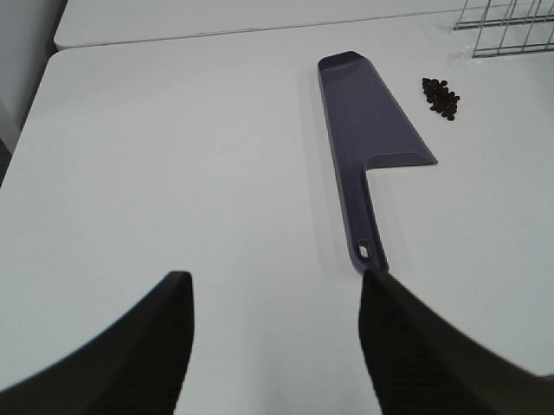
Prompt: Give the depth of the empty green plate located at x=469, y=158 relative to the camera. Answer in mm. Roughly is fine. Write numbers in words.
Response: Not in frame

Prompt: the spot at pixel x=369, y=76 vs the spot at pixel x=509, y=202, which is further away
Response: The spot at pixel x=369, y=76

Prompt: How far does the spot at pixel x=102, y=143 sit from the coffee bean located at x=441, y=97, in mm? Roughly is fine. Write numbers in words.
Response: Four hundred twenty-five millimetres

